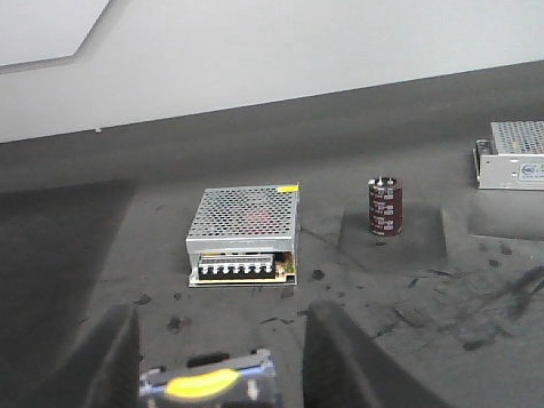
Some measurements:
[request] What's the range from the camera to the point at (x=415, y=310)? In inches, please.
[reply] about 17.8 inches
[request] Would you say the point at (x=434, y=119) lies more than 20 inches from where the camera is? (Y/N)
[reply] Y
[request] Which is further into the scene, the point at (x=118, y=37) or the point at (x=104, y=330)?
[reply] the point at (x=118, y=37)
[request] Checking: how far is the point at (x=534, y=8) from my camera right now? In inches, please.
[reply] about 39.3 inches
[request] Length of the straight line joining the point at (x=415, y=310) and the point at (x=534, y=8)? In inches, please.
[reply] about 29.9 inches
